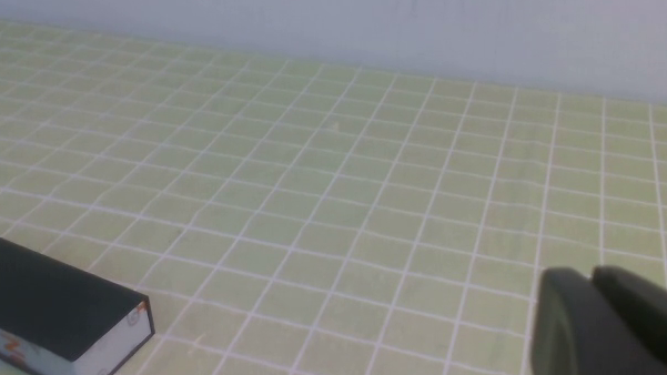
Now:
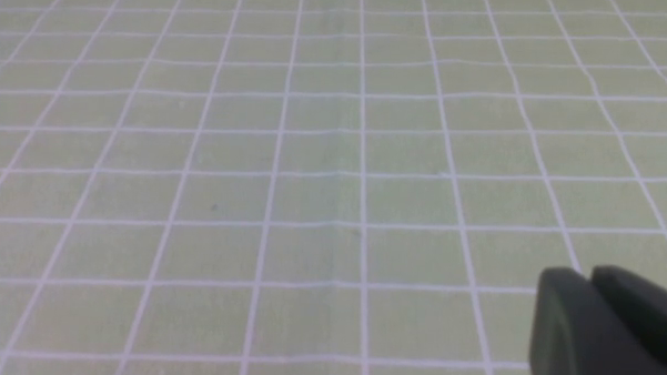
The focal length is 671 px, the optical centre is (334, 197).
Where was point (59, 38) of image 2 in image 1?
[296, 196]
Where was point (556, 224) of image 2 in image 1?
out of view
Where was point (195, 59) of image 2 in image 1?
[397, 235]
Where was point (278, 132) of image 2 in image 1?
[455, 321]
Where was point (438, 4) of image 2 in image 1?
[614, 215]
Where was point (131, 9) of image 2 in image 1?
[352, 176]
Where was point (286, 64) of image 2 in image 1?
[470, 254]
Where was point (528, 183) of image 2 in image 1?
out of view
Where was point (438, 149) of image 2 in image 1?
hidden
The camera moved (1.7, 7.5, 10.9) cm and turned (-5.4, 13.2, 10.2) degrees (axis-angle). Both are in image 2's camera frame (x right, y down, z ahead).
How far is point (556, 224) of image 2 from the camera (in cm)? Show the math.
Match in image 1: out of view, so can't triangulate
Depth by eye: about 33.2 cm
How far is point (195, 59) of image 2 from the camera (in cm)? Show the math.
Match in image 1: (397, 235)
Lens distortion: small
Without the rotation = (397, 235) rotated by (5.4, -13.2, -10.2) degrees = (242, 174)
Parallax in y = 174 - 59 = 115 px
Pixels from centre = 174 - 197 = -23 px
Depth = (focal length * move down - pixels from centre * move ahead) / parallax = (671 * 7.5 - (-23) * 10.9) / 115 = (5032.5 - (-250.7)) / 115 = 5283.2 / 115 = 45.9 cm
